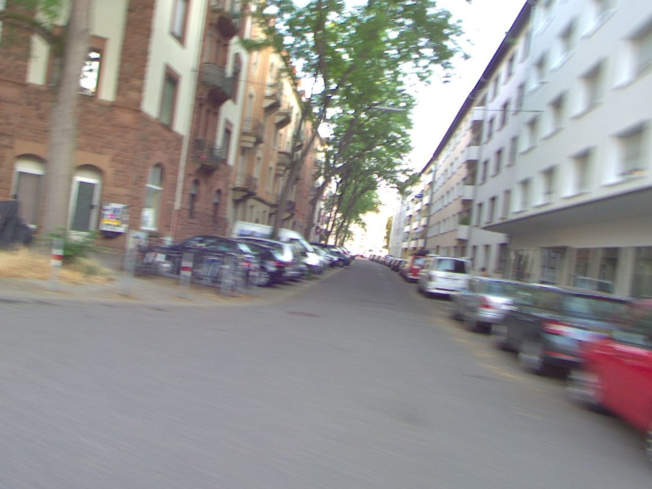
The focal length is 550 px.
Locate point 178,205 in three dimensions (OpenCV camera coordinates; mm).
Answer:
(-7004, -1803, 25576)

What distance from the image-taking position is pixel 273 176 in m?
46.5

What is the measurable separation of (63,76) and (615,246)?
14911 mm

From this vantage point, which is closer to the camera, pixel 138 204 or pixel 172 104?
pixel 138 204

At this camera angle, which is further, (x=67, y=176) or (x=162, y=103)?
(x=162, y=103)

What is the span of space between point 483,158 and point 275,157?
16978 mm

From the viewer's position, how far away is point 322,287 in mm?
24922

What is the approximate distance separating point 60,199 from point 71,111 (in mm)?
2018

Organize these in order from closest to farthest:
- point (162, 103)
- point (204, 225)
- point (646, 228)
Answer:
point (646, 228) < point (162, 103) < point (204, 225)

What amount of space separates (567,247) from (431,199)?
5304cm

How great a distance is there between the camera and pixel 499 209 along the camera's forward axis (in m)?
31.3

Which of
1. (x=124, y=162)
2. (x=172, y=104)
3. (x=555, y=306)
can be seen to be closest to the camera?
(x=555, y=306)

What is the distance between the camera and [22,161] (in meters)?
19.2

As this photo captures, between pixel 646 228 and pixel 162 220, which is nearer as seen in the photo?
pixel 646 228

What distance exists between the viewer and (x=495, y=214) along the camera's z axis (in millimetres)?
32221

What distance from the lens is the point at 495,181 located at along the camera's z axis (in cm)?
3343

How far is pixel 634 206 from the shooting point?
42.7ft

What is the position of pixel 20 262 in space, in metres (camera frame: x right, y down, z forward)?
(-6.80, 0.38, 11.75)

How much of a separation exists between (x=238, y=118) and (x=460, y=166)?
23.7m

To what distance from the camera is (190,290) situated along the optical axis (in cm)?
1437

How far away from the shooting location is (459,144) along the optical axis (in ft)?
173

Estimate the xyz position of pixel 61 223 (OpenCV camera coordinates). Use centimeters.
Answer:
(-628, -50, 1260)

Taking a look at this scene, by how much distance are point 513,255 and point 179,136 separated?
1670 centimetres
